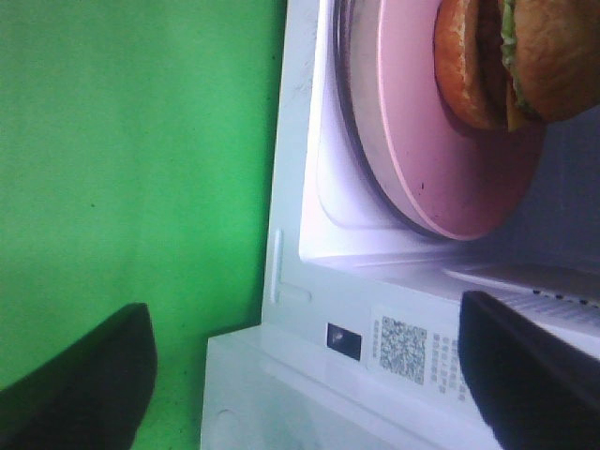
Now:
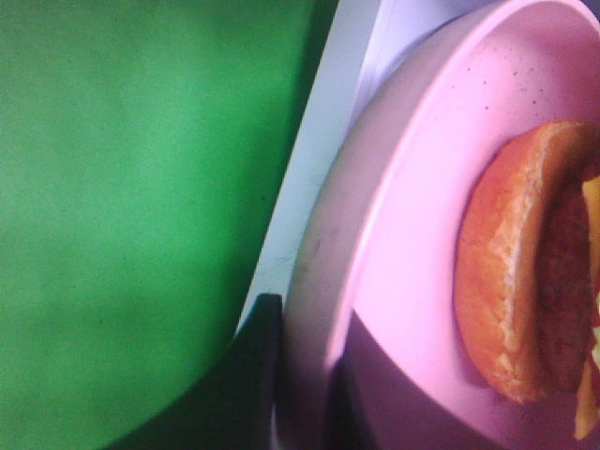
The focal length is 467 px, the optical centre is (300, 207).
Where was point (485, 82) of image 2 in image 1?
out of view
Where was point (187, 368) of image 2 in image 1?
[237, 197]
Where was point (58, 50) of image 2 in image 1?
out of view
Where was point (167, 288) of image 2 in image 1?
[211, 131]
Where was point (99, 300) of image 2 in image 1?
[162, 138]
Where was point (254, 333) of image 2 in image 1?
on the gripper
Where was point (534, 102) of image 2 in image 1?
out of view
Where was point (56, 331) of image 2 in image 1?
[136, 160]
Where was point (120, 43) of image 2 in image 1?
out of view
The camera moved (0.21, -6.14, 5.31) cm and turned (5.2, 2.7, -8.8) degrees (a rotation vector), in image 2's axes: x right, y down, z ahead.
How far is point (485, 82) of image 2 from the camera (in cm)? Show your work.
In image 1: out of view, so can't triangulate
Estimated depth: about 14.8 cm
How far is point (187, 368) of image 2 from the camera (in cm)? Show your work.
In image 1: (237, 197)
Lens distortion: small
Without the rotation = (237, 197) rotated by (-5.2, -2.7, 8.8) degrees = (213, 228)
Parallax in y = 228 - 368 = -140 px
Pixels from centre = 228 - 207 = 21 px
Depth = (focal length * move down - pixels from centre * move ahead) / parallax = (467 * (-6.14) - 21 * 5.31) / (-140) = (-2867.38 - 111.51) / (-140) = -2978.89 / (-140) = 21.3 cm
